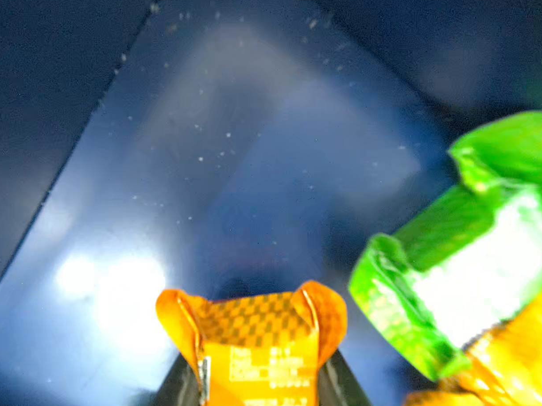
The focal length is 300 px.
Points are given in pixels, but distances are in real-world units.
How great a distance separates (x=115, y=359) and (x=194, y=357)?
47mm

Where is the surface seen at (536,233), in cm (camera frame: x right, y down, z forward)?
(7.1, 0.7, 8.4)

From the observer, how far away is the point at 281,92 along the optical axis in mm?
87

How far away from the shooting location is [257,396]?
0.249ft

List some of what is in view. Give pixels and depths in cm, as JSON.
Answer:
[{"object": "orange packet", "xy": [255, 331], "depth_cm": 7.8}]

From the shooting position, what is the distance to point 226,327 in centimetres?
7.9

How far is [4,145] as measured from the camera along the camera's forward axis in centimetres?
5.8

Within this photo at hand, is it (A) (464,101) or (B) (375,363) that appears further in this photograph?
(B) (375,363)

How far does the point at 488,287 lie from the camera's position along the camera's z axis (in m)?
0.087

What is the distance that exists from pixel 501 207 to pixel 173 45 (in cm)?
9.6

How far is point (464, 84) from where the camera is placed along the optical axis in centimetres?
7.2

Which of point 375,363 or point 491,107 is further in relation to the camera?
point 375,363

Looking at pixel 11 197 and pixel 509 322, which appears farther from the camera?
pixel 509 322

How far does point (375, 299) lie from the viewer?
87 millimetres

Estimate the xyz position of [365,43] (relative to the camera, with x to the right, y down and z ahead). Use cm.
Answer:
(2.7, -4.3, 8.4)

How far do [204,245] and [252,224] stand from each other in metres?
0.017

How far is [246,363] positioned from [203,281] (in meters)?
0.032

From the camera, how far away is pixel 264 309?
0.268 ft
